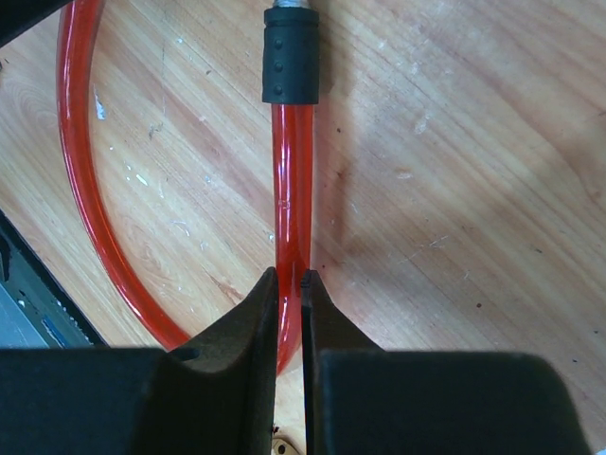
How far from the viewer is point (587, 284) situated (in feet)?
0.344

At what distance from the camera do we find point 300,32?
111mm

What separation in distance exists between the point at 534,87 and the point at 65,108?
217 mm

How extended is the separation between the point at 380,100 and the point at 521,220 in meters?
0.052

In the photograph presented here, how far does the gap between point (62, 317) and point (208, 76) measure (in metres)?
0.362

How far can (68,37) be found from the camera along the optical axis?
0.189 m

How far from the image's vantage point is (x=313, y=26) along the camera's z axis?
0.374ft

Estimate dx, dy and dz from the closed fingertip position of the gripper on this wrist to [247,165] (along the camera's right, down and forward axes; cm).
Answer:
(-1.9, -4.3, 1.4)

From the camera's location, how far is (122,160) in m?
0.220

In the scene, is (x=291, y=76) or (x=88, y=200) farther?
(x=88, y=200)

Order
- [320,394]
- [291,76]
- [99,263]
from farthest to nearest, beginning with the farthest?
[99,263], [291,76], [320,394]

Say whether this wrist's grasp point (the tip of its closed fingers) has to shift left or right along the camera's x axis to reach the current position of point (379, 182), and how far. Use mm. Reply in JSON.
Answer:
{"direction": "right", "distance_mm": 28}

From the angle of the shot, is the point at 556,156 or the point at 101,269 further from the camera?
the point at 101,269

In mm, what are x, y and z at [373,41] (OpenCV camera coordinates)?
(20, -52, 113)

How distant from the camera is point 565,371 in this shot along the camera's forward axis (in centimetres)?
11.8

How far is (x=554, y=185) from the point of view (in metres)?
0.100

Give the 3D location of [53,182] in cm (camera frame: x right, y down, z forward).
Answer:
(-17.6, -3.2, 28.8)

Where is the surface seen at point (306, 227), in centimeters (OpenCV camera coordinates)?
(0.1, 0.0, 13.8)

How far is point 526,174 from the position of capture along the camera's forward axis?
0.103 m

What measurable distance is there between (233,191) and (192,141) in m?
0.029

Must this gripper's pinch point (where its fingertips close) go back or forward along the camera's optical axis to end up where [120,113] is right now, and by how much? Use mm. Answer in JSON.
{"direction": "forward", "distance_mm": 53}

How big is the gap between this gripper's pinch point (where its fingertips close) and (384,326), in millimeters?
39

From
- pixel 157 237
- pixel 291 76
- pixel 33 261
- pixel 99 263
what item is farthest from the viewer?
pixel 33 261

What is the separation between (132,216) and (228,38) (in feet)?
0.441

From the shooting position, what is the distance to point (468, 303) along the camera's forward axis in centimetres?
12.9

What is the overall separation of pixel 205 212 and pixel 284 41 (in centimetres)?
10.2

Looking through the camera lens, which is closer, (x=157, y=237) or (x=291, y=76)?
(x=291, y=76)
